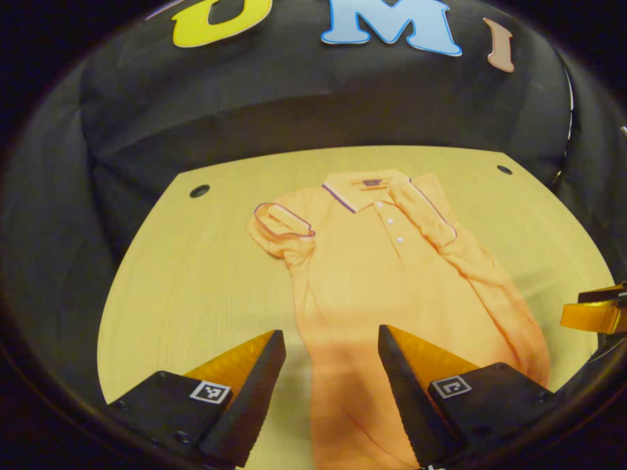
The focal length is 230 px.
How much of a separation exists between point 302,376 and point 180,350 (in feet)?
0.574

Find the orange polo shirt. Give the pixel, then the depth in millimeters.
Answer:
(383, 273), 290 millimeters

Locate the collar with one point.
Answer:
(366,184)

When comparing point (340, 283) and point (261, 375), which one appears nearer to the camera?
point (261, 375)

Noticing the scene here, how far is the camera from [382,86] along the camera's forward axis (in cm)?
42.4

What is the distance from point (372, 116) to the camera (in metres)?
0.507

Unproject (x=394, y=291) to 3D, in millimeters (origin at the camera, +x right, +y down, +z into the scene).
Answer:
(104, 84, 267)

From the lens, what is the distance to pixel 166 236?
42.7 cm

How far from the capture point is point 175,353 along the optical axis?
0.737ft

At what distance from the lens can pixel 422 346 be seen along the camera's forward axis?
10.3 centimetres

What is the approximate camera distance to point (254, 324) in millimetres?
258

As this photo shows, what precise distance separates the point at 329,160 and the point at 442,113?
36.2cm

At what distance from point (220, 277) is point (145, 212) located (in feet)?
2.504

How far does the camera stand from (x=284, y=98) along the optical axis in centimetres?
48.5

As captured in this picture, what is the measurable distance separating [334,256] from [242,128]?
1.663 feet

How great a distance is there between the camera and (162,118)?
1.596 feet

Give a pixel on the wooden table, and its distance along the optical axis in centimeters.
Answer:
(189, 273), 33.6 centimeters

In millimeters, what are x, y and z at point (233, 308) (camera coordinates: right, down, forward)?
(-112, 115, 277)

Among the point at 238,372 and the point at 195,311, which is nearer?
the point at 238,372

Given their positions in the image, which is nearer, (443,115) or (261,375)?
(261,375)
